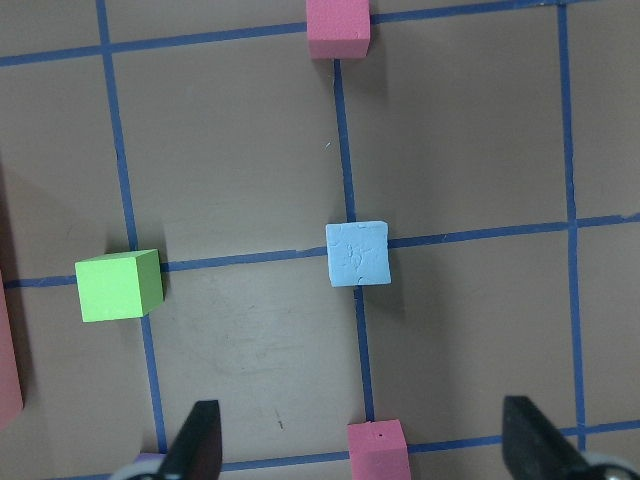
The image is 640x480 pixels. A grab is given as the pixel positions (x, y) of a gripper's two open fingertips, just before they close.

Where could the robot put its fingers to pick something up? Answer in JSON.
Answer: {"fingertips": [[319, 254], [393, 247]]}

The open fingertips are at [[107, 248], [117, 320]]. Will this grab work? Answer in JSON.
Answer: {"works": true}

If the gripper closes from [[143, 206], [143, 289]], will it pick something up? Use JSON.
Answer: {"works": false, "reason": "finger_hits_object"}

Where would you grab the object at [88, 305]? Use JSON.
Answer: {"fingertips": [[95, 250], [147, 319]]}

